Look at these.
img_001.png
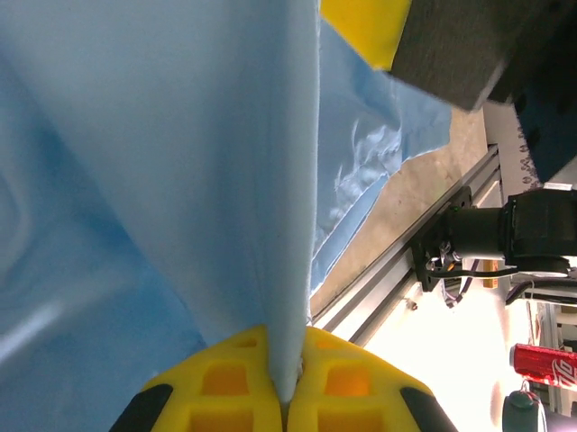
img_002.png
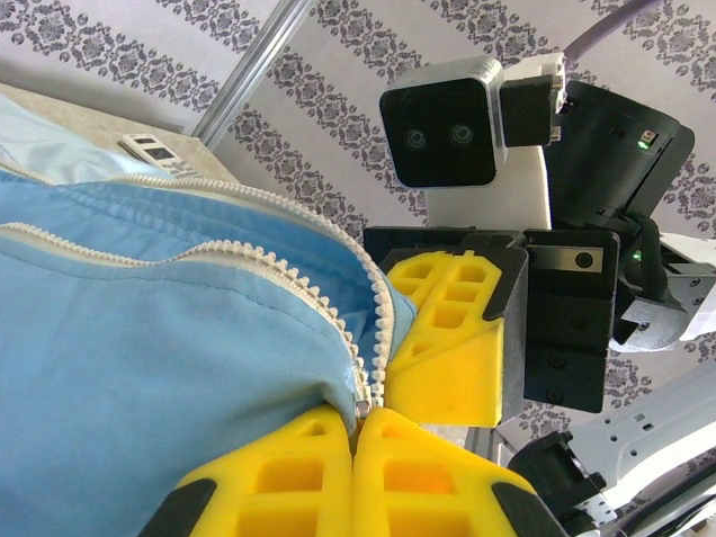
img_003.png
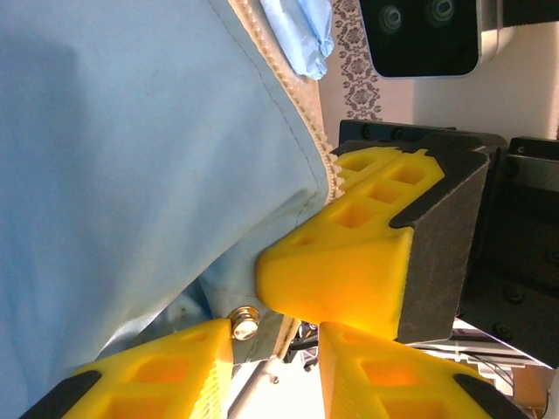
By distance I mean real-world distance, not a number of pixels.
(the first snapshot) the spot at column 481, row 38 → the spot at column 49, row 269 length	16.9cm
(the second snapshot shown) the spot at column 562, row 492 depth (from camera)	39.4cm
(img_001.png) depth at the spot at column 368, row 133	26.9cm
